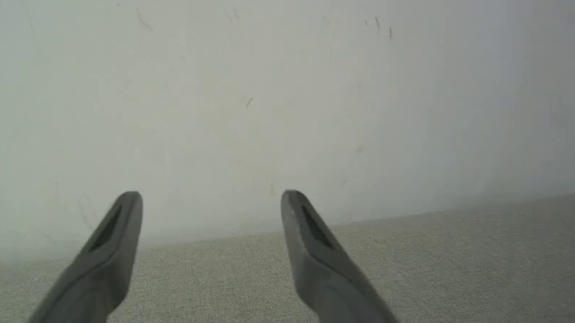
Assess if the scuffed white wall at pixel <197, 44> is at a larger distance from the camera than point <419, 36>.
No.
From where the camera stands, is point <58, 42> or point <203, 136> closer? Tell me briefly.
It's point <58, 42>.
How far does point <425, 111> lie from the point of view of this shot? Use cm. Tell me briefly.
Roughly 53.0 cm from the viewpoint.
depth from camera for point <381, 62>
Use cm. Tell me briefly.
Estimated at 47.6 cm.
